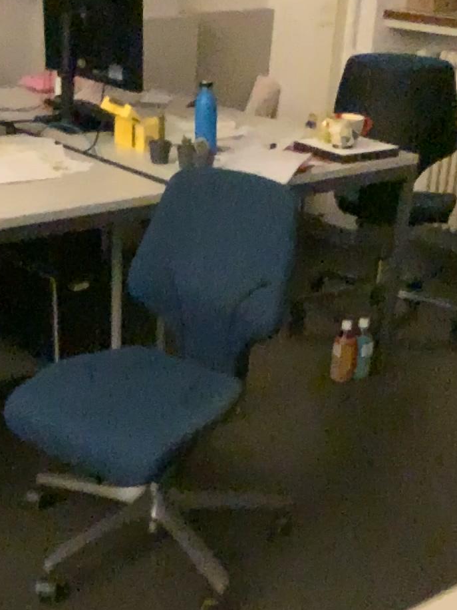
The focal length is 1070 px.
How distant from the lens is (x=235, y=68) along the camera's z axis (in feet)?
16.3

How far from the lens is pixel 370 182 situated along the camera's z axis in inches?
137

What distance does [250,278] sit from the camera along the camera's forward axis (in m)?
2.41

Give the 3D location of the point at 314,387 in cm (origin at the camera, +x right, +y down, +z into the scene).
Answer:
(28, 27, 345)

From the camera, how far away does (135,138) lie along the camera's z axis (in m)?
3.27

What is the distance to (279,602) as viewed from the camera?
7.71 ft

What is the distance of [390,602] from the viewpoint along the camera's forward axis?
2373 millimetres

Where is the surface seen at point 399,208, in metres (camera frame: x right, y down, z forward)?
(0.54, -0.31, 3.46)

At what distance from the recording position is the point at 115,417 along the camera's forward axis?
2.23 metres

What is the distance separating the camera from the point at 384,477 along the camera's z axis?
2.92 m

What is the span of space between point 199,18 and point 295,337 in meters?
1.82

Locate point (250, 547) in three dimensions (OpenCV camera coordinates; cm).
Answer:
(5, 58, 255)

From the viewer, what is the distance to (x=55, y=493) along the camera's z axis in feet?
8.90
